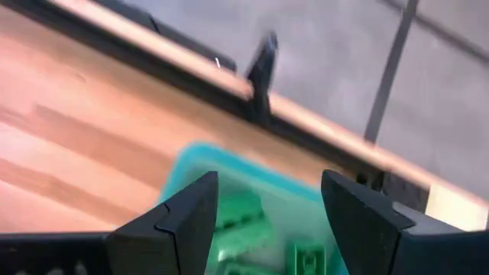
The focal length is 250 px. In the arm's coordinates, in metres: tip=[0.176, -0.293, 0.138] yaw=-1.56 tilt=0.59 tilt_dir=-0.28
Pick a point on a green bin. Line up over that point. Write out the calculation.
Green bin: pixel (252, 206)
Going straight down, the gripper lands at: (232, 184)
Offset right in the picture ~ 0.012 m
Offset up in the picture ~ -0.018 m
Picture right, in the arm's axes = (cos(yaw), sin(yaw)) = (cos(-1.56), sin(-1.56)) = (0.011, -1.000)
Picture up, in the arm's axes = (-sin(yaw), cos(yaw)) = (1.000, 0.011)
Move = offset right * picture right + offset up * picture up = 0.012 * (0.011, -1.000) + (-0.018) * (1.000, 0.011) = (-0.018, -0.012) m
Target = tip + move = (0.176, -0.293) + (-0.018, -0.012) = (0.158, -0.305) m
Length of the move = sqrt((-0.018)**2 + (-0.012)**2) = 0.022 m
Already lined up (within 0.02 m)? 0.022 >= 0.02, so no
